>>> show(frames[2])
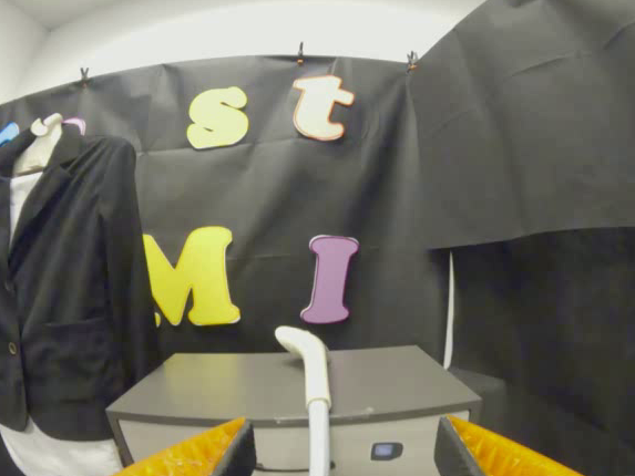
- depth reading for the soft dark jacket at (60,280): 49.9 cm.
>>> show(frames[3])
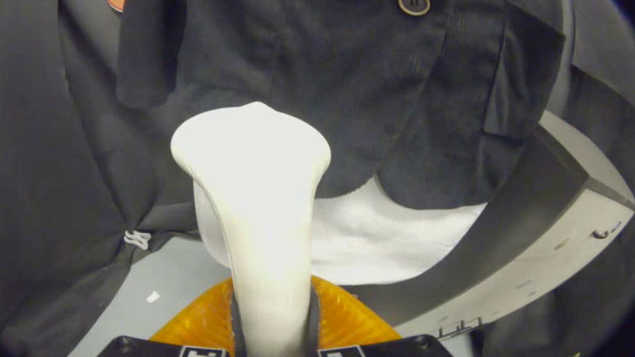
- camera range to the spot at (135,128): 69.7 cm.
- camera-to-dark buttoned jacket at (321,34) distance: 16.1 cm.
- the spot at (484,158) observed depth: 22.0 cm.
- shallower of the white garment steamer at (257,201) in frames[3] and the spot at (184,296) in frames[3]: The white garment steamer at (257,201) in frames[3].
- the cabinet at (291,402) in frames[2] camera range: 45.3 cm.
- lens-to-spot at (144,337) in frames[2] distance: 61.3 cm.
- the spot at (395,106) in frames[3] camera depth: 18.8 cm.
